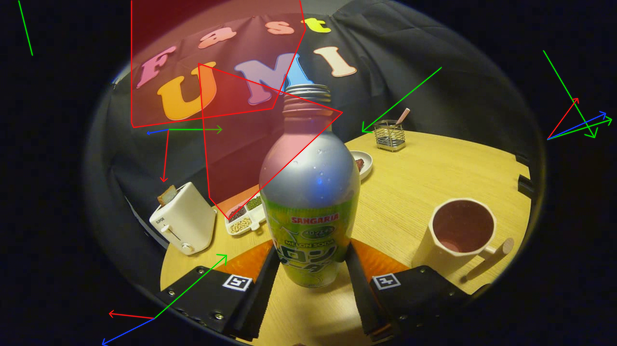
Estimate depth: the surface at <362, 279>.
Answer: 7.5 cm.
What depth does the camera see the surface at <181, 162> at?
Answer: 50.5 cm.
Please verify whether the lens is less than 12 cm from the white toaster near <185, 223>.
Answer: No.
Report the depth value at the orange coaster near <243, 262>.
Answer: 9.3 cm.
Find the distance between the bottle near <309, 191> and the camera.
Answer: 7.6 cm.
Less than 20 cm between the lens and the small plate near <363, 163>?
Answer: No.
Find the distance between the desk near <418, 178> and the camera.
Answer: 31.8 cm.
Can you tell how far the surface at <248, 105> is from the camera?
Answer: 58.4 cm.
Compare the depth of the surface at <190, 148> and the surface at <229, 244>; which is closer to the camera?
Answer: The surface at <229, 244>.
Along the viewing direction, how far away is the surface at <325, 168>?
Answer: 7.8 cm.
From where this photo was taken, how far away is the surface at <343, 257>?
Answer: 11.9 cm.
